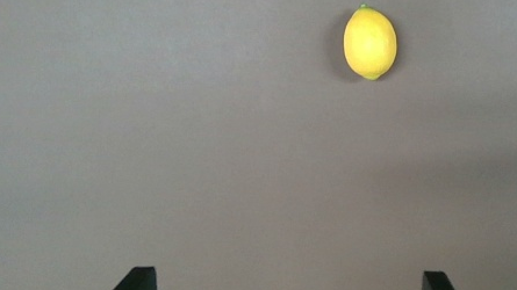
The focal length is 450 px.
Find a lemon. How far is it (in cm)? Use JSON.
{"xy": [372, 43], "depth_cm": 54.7}
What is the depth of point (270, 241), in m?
0.623
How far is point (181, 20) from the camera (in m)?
0.589
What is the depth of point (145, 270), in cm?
14.2
